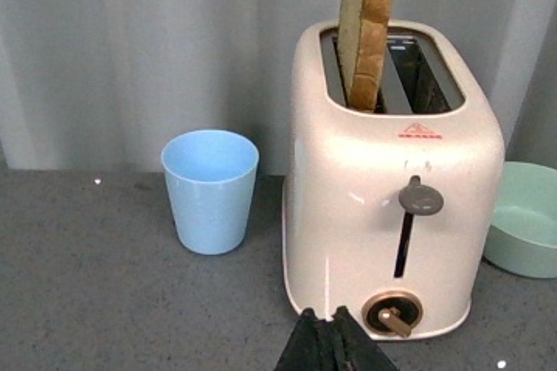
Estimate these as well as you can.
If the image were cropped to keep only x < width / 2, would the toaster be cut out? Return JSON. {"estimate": "yes"}
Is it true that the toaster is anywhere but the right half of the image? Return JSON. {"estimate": "no"}
